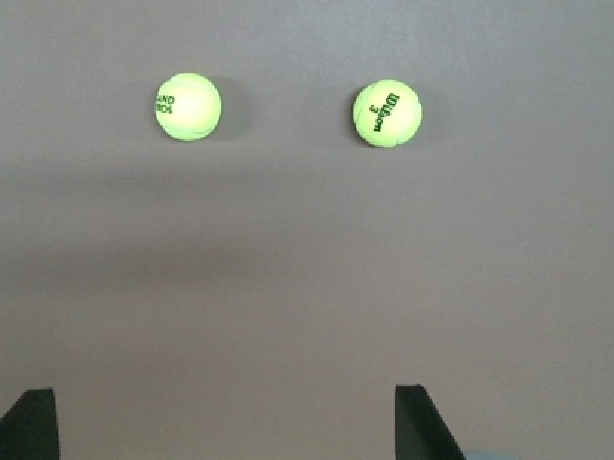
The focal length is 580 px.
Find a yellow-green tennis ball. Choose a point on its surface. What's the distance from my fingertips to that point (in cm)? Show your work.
Where the fingertips would meet: at (226, 396), depth ≈ 16.4 cm
Yellow-green tennis ball: at (187, 100), depth ≈ 55.9 cm
Forward = object depth − fingertip depth = 55.9 − 16.4 = 39.5 cm
Right of the fingertips ≈ -6.4 cm
Down from the fingertips ≈ -14.5 cm
Total distance = √(forward² + right² + down²) = √(39.5² + (-6.4)² + (-14.5)²) = 42.6 cm
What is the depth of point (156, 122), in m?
0.625
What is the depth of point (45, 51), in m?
0.613
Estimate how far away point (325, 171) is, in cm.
63.0
